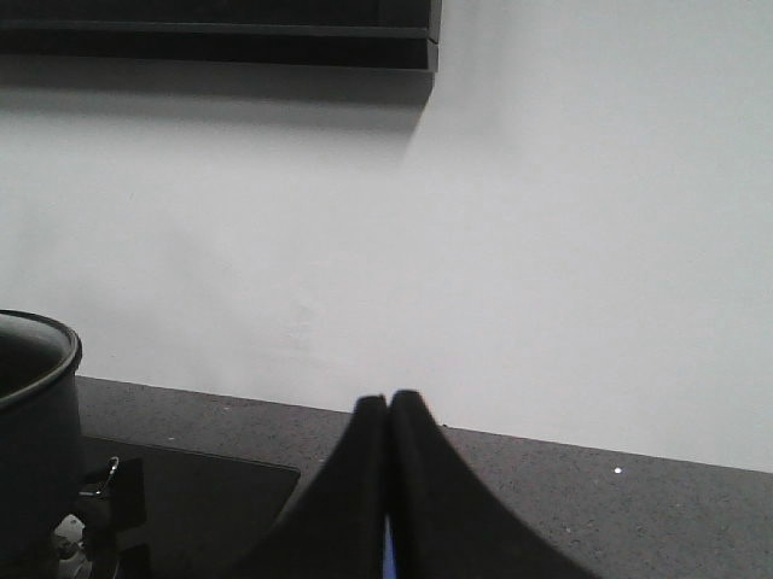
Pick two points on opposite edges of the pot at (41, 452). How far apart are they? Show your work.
Physical size ≈ 12.6 cm
Edge pixels: (42, 317), (42, 539)
Size in the image = 539 − 317 = 222 px
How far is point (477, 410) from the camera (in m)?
0.549
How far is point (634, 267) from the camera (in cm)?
49.8
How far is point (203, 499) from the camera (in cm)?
42.7
